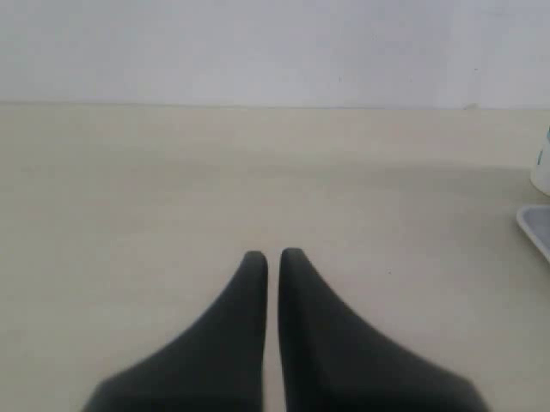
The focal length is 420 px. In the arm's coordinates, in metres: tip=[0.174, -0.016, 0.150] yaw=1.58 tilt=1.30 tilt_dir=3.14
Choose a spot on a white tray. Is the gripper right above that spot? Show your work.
White tray: at (534, 216)
Going straight down, the gripper lands: below the image
Error right in the image ≈ 0.267 m
Error up in the image ≈ 0.253 m
Image right, in the arm's axes = (cos(yaw), sin(yaw)) = (cos(1.58), sin(1.58)) = (-0.009, 1.000)
Image up, in the arm's axes = (-sin(yaw), cos(yaw)) = (-1.000, -0.009)
Move = error right × image right + error up × image up = 0.267 × (-0.009, 1.000) + 0.253 × (-1.000, -0.009) = (-0.255, 0.265) m
Target = tip + move = (0.174, -0.016) + (-0.255, 0.265) = (-0.081, 0.249) m
Distance to move = √((-0.255)² + 0.265²) = 0.368 m
Lined up (within 0.02 m)? 0.368 ≥ 0.02, so no
